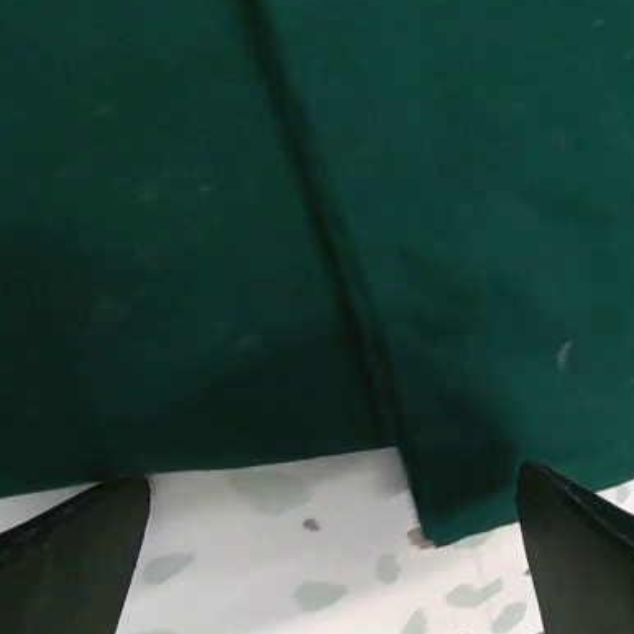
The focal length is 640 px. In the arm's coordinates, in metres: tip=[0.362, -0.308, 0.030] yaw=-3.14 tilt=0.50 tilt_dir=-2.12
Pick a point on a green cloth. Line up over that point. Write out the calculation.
Green cloth: at (597, 179)
Spot straight below the gripper: (327, 467)
Offset right in the picture ≈ 0.059 m
Offset up in the picture ≈ 0.064 m
Picture right, in the arm's axes = (cos(yaw), sin(yaw)) = (cos(-3.14), sin(-3.14)) = (-1.000, -0.002)
Picture up, in the arm's axes = (-sin(yaw), cos(yaw)) = (0.002, -1.000)
Move = offset right · picture right + offset up · picture up = 0.059 · (-1.000, -0.002) + 0.064 · (0.002, -1.000) = (-0.059, -0.064) m
Target = tip + move = (0.362, -0.308) + (-0.059, -0.064) = (0.303, -0.372) m
Length of the move = √((-0.059)² + (-0.064)²) = 0.087 m
Lined up already (within 0.02 m)? 0.087 ≥ 0.02, so no
